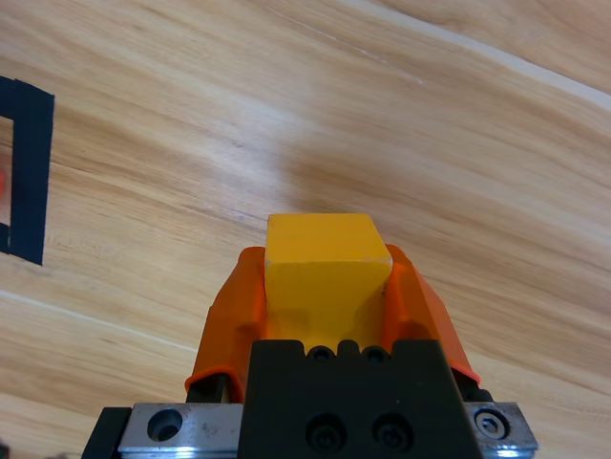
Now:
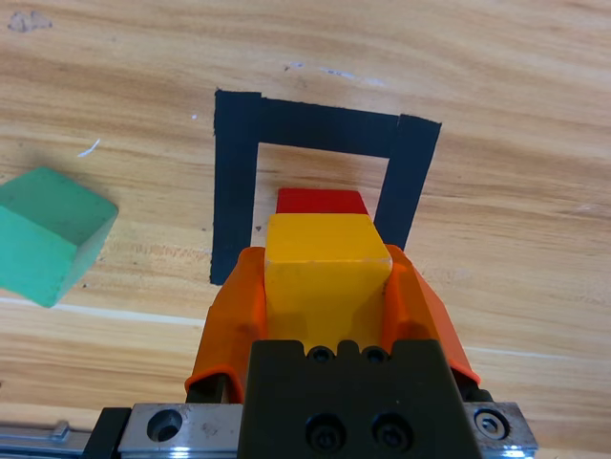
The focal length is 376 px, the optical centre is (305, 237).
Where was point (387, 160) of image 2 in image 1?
[11, 121]
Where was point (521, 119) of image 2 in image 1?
[127, 106]
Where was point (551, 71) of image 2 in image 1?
[143, 66]
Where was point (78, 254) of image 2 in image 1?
out of view
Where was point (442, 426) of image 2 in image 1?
on the gripper
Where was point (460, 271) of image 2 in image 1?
[105, 247]
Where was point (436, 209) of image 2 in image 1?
[68, 180]
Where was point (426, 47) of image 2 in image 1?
[23, 19]
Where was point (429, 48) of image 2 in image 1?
[26, 20]
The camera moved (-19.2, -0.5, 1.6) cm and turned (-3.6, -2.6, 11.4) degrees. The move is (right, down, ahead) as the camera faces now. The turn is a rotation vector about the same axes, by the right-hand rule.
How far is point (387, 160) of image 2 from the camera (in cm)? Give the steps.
In image 1: (11, 121)
Lens distortion: small
Corrected for the turn = (11, 121) rotated by (3.6, 2.6, -11.4) degrees = (14, 158)
Parallax in x = 14 − 387 = -373 px
Pixels from centre = 14 − 305 = -291 px
Depth = (focal length × move right − pixels from centre × move ahead) ÷ parallax = (376 × (-19.2) − (-291) × 1.6) ÷ (-373) = (-7219.2 − (-465.6)) ÷ (-373) = -6753.6 ÷ (-373) = 18.1 cm
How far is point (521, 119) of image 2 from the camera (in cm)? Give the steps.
In image 1: (127, 106)
Lens distortion: small
Corrected for the turn = (127, 106) rotated by (3.6, 2.6, -11.4) degrees = (119, 119)
Parallax in x = 119 − 521 = -402 px
Pixels from centre = 119 − 305 = -186 px
Depth = (focal length × move right − pixels from centre × move ahead) ÷ parallax = (376 × (-19.2) − (-186) × 1.6) ÷ (-402) = (-7219.2 − (-297.6)) ÷ (-402) = -6921.6 ÷ (-402) = 17.2 cm
